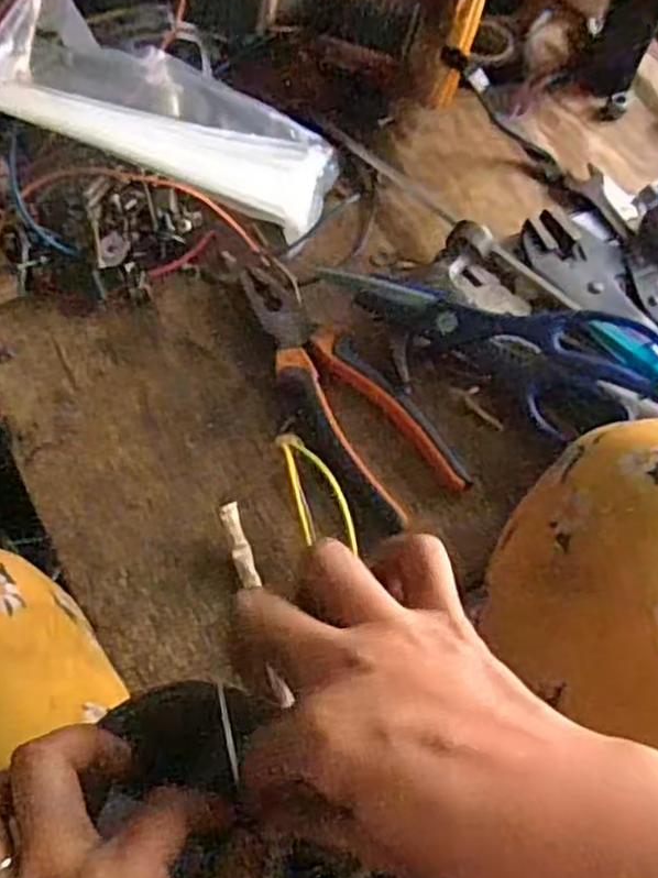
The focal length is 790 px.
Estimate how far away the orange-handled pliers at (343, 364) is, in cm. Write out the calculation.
Edges: (240, 273), (408, 518)
True size parallel to the image plane ~ 17.8 cm
Apparent size = sqrt((408 - 240)**2 + (518 - 273)**2) = 297 px
Depth = focal length * true size / apparent size = 790 * 17.8 / 297 = 47.3 cm
